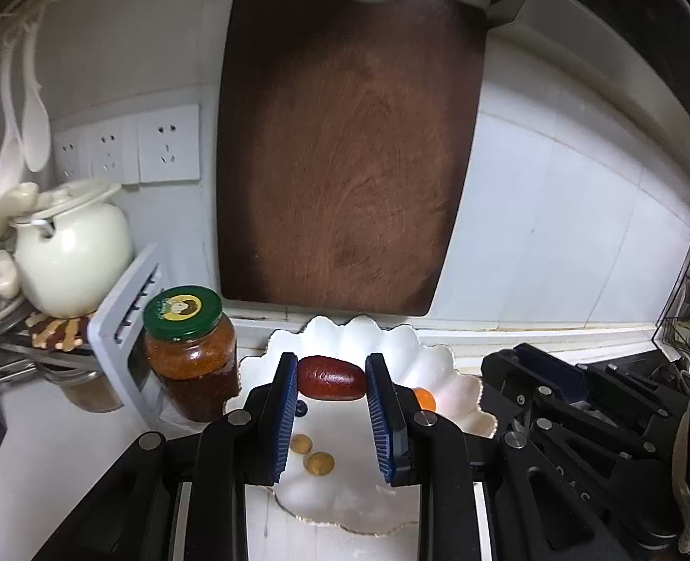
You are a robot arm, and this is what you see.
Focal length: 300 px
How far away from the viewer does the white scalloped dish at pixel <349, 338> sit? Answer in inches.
Approximately 15.8 in.
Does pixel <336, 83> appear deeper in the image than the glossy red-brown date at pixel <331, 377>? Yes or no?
Yes.
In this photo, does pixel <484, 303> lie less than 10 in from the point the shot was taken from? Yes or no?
No.
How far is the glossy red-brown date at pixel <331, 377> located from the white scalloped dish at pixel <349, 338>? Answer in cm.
Approximately 29.3 cm.
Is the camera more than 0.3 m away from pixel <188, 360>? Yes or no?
No.
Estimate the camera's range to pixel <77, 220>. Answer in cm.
Approximately 20.0 cm.
